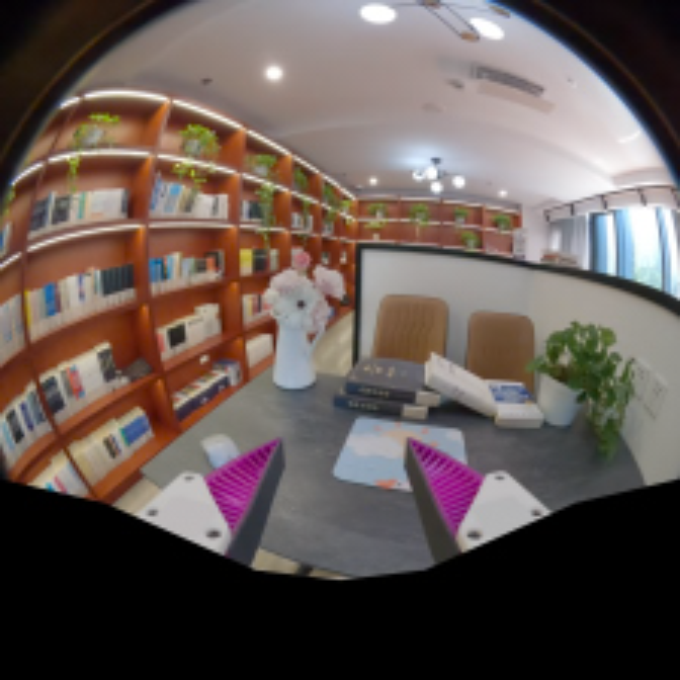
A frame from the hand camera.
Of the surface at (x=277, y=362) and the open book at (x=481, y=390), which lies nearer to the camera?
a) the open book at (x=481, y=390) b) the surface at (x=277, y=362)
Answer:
a
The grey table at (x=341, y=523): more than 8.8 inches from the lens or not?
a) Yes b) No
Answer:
a
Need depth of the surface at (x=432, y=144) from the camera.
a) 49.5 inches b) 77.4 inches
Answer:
b
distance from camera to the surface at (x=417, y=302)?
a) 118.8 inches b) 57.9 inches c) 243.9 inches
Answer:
b
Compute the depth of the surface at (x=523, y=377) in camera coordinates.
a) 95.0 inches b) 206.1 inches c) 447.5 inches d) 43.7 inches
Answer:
d
